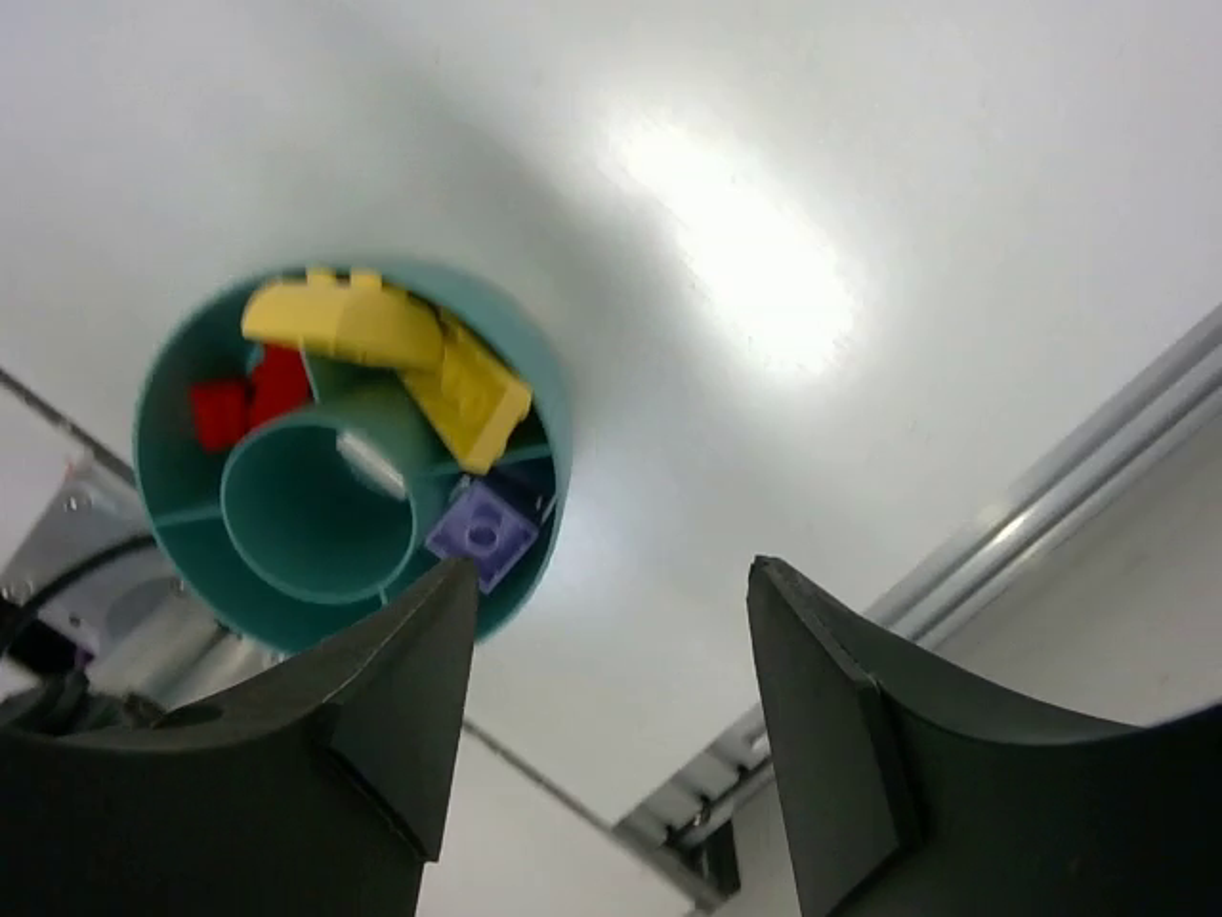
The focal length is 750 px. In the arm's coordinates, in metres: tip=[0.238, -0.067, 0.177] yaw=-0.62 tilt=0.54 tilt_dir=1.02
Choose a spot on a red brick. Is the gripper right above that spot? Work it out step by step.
Red brick: at (233, 405)
Spot straight below the gripper: (632, 377)
Offset right in the picture ≈ -0.149 m
Offset up in the picture ≈ 0.002 m
Picture right, in the arm's axes = (cos(yaw), sin(yaw)) = (cos(-0.62), sin(-0.62)) = (0.814, -0.581)
Picture up, in the arm's axes = (-sin(yaw), cos(yaw)) = (0.581, 0.814)
Move = offset right * picture right + offset up * picture up = -0.149 * (0.814, -0.581) + 0.002 * (0.581, 0.814) = (-0.120, 0.088) m
Target = tip + move = (0.238, -0.067) + (-0.120, 0.088) = (0.118, 0.021) m
Length of the move = sqrt((-0.120)^2 + 0.088^2) = 0.149 m
Lined up (within 0.02 m)? 0.149 >= 0.02, so no
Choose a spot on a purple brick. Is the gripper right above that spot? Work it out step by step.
Purple brick: at (482, 528)
Spot straight below the gripper: (632, 377)
Offset right in the picture ≈ -0.056 m
Offset up in the picture ≈ -0.044 m
Picture right, in the arm's axes = (cos(yaw), sin(yaw)) = (cos(-0.62), sin(-0.62)) = (0.814, -0.581)
Picture up, in the arm's axes = (-sin(yaw), cos(yaw)) = (0.581, 0.814)
Move = offset right * picture right + offset up * picture up = -0.056 * (0.814, -0.581) + (-0.044) * (0.581, 0.814) = (-0.071, -0.003) m
Target = tip + move = (0.238, -0.067) + (-0.071, -0.003) = (0.167, -0.070) m
Length of the move = sqrt((-0.071)^2 + (-0.003)^2) = 0.071 m
Lined up (within 0.02 m)? 0.071 >= 0.02, so no
